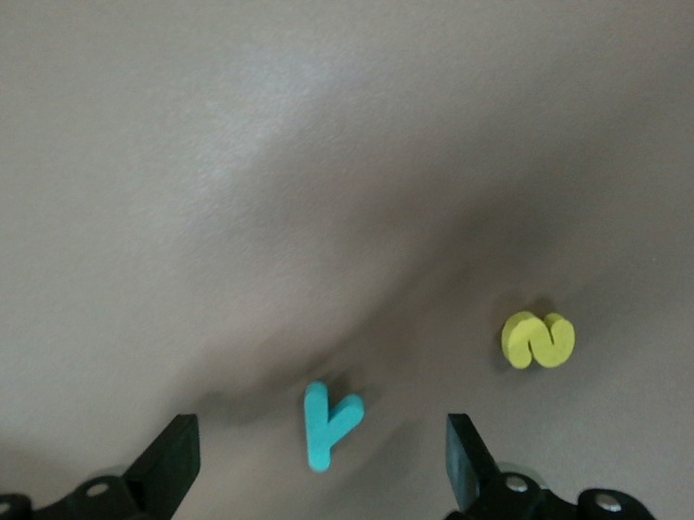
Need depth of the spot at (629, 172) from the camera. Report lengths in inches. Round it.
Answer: 6 in or so.
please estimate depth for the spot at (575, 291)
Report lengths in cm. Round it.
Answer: Estimated at 16 cm.
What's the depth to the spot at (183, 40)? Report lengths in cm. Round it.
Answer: It's 14 cm away.
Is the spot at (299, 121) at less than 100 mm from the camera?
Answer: nope
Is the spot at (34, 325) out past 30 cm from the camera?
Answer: nope
